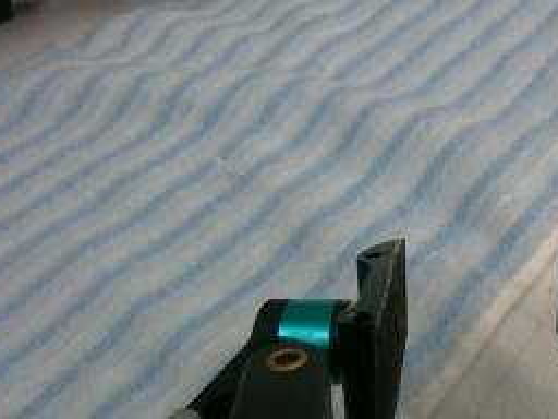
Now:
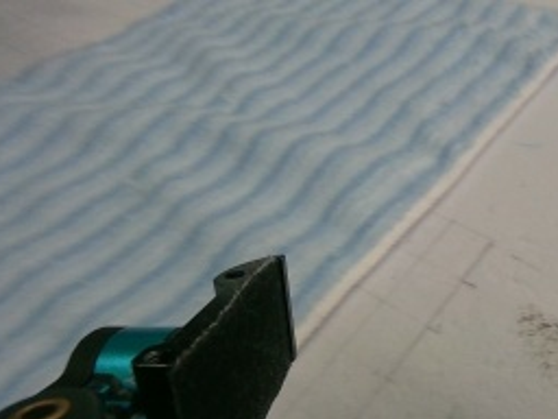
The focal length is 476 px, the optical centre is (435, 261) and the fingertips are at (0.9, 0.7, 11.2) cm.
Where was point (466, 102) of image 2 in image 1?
out of view
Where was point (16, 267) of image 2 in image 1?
[91, 267]
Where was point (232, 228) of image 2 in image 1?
[345, 229]
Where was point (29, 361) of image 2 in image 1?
[112, 388]
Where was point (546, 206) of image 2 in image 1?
out of view
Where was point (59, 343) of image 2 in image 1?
[145, 368]
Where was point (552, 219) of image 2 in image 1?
out of view
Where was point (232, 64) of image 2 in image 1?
[324, 21]
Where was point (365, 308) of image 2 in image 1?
[521, 334]
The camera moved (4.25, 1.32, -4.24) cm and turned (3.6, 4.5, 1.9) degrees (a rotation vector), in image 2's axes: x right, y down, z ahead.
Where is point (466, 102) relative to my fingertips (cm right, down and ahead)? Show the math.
Same point in image 1: out of view, so can't triangulate
Depth by eye ≈ 25.4 cm
Right of the camera = (x - centre x) · depth / focal length = (466 - 435) · 25.4 / 476 = 1.7 cm
Down from the camera = (y - centre y) · depth / focal length = (102 - 261) · 25.4 / 476 = -8.5 cm
Offset = (right, down, depth) - fingertips = (1.7, -8.5, 25.4) - (0.9, 0.7, 11.2) = (0.8, -9.2, 14.2) cm
Would closing now pinch that exact spot? no
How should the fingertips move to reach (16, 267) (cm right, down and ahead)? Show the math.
Same point in image 1: (91, 267)
Lens distortion: small
Corrected for the turn = (91, 267) rotated by (-3.6, -4.5, -1.9) degrees = (30, 311)
Shift in y = 311 - 267 = 44 px
Pixels from centre = 311 - 261 = 50 px
Depth = (focal length · move down - pixels from centre · move ahead) / shift = (476 · 1.32 - 50 · (-4.24)) / 44 = (628.32 - (-212)) / 44 = 840.32 / 44 = 19.1 cm
Right of the camera ≈ -17.0 cm
Down from the camera ≈ 0.2 cm
Offset = (right, down, depth) - fingertips = (-17.0, 0.2, 19.1) - (0.9, 0.7, 11.2) = (-17.9, -0.5, 7.9) cm
Would closing now pinch that exact spot? no
